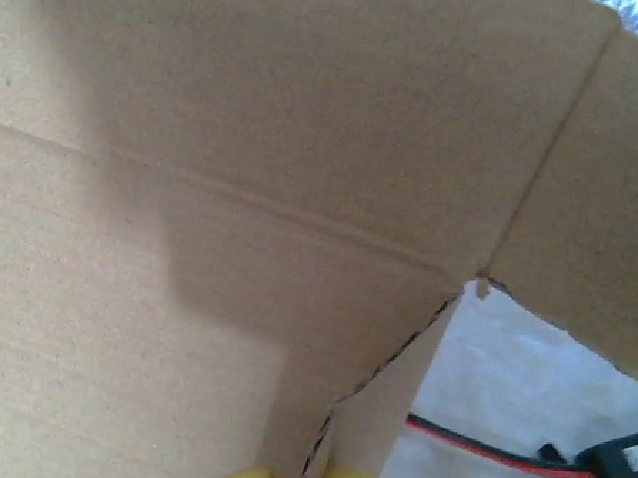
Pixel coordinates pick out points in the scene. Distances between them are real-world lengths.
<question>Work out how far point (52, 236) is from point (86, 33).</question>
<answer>0.038 m.</answer>
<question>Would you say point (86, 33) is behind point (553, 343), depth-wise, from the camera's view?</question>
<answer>No.</answer>
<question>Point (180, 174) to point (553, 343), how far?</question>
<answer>0.263 m.</answer>
